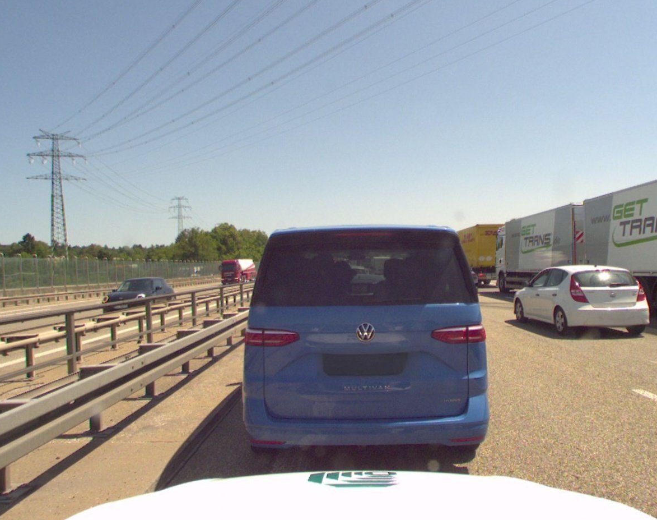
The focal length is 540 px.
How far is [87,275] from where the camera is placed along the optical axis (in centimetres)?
4969

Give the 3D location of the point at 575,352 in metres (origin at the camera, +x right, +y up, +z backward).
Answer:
(4.19, -1.55, -9.03)

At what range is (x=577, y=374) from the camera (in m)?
7.26

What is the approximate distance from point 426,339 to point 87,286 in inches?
1998

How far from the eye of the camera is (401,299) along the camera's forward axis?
3.93 meters

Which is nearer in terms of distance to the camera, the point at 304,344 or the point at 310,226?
the point at 304,344

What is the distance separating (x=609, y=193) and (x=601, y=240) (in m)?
1.55

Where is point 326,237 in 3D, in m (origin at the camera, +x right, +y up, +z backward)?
(0.00, 0.17, -4.14)

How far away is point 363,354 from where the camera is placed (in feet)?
12.9

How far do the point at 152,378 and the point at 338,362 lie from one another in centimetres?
225

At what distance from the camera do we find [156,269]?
6761 centimetres

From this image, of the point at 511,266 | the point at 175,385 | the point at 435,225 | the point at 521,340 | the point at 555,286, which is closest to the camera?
the point at 435,225

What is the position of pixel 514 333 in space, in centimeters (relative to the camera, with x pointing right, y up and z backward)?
(407, -158, -1166)

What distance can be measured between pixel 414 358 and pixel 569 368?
15.9ft

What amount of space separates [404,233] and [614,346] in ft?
24.3

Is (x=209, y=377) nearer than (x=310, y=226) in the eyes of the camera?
No

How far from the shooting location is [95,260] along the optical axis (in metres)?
51.7

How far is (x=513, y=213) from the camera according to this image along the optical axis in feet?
85.6

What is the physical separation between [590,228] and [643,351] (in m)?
10.7

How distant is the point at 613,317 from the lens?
1065 cm

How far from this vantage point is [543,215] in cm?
2220

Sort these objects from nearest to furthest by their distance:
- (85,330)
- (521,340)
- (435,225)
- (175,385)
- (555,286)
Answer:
1. (435,225)
2. (175,385)
3. (85,330)
4. (521,340)
5. (555,286)

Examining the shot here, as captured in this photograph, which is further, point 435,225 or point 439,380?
point 435,225
